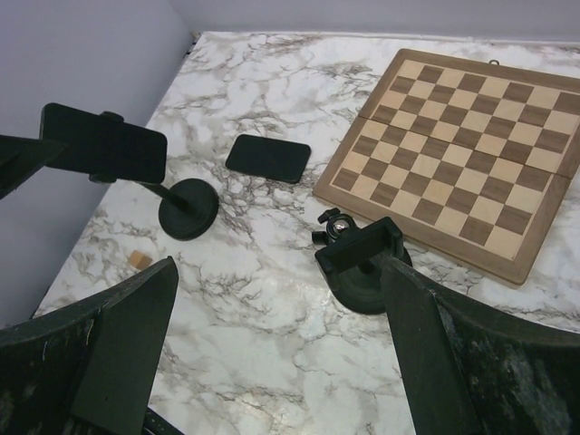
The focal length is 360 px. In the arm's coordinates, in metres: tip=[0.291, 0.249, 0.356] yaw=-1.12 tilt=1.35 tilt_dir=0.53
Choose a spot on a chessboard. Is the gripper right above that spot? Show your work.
Chessboard: pixel (459, 149)
Going straight down, the gripper lands at: (380, 350)
Gap right in the image ≈ 0.137 m
Gap up in the image ≈ 0.245 m
Image right, in the arm's axes = (cos(yaw), sin(yaw)) = (cos(-1.12), sin(-1.12)) = (0.436, -0.900)
Image up, in the arm's axes = (-sin(yaw), cos(yaw)) = (0.900, 0.436)
Move = gap right · image right + gap up · image up = 0.137 · (0.436, -0.900) + 0.245 · (0.900, 0.436) = (0.280, -0.016) m
New position = tip + move = (0.291, 0.249) + (0.280, -0.016) = (0.571, 0.233) m
Length of the move = √(0.280² + (-0.016)²) = 0.280 m
Lined up (within 0.02 m)? 0.280 ≥ 0.02, so no
